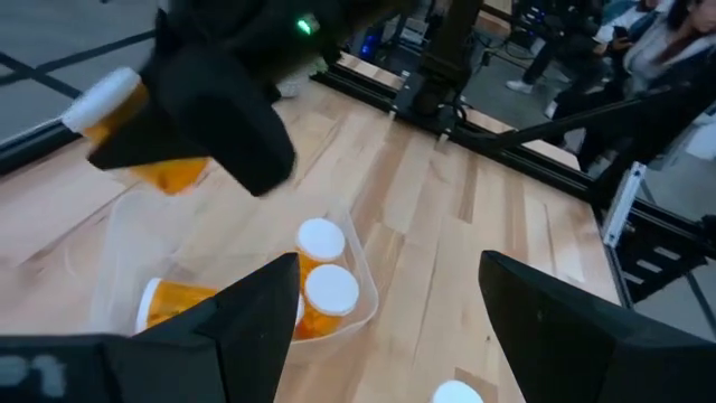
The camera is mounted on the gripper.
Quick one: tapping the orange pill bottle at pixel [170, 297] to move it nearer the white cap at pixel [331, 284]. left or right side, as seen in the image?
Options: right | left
left
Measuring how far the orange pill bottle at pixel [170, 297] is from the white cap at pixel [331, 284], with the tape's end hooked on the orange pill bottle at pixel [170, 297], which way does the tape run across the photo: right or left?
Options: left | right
right
